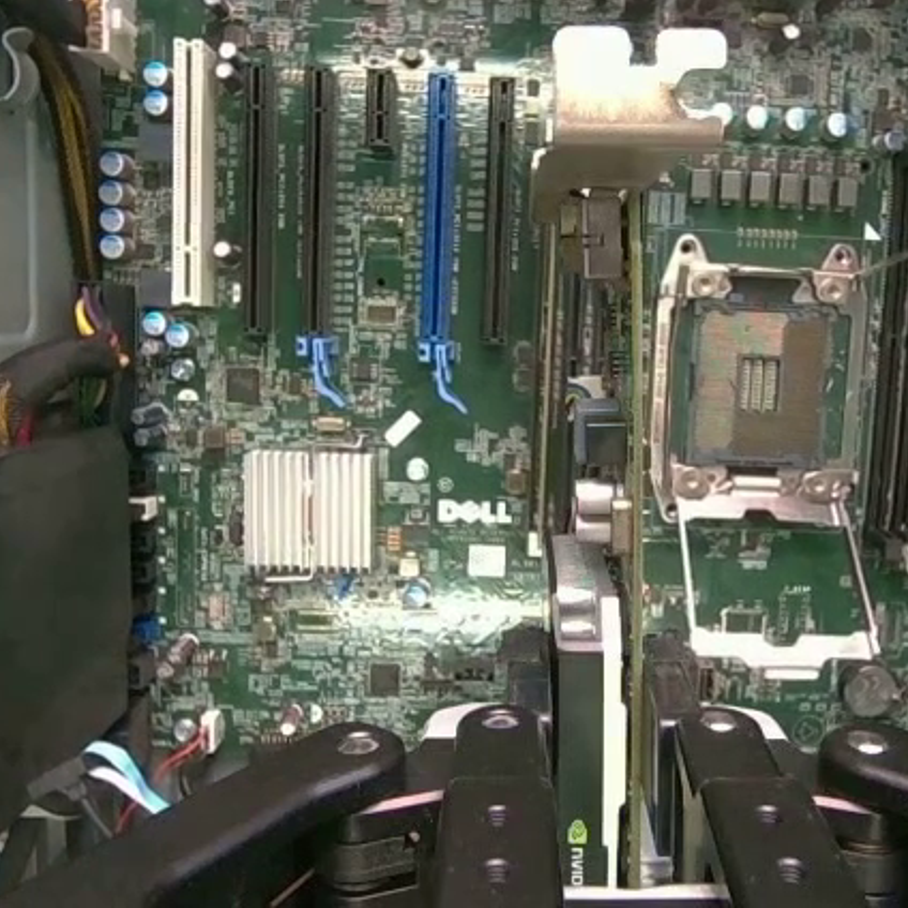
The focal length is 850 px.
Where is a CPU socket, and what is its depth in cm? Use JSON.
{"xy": [759, 350], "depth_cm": 30.3}
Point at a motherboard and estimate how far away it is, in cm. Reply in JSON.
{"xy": [407, 382], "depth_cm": 29.8}
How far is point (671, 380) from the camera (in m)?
0.303
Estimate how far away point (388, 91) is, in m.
0.281
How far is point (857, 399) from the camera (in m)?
0.308
